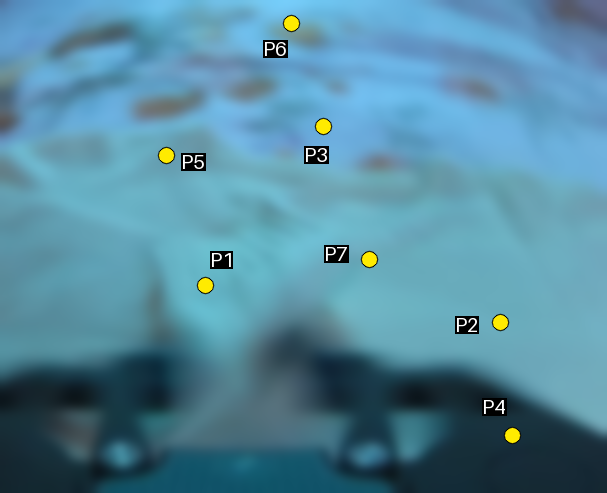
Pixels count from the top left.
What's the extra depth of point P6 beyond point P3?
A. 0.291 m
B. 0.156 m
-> B.
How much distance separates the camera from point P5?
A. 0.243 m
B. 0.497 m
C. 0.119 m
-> A.
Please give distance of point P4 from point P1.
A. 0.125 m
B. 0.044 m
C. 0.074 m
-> A.
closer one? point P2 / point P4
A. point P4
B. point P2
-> A.
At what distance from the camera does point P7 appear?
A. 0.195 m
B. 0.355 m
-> A.
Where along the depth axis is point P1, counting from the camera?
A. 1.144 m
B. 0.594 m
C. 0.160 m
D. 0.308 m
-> C.
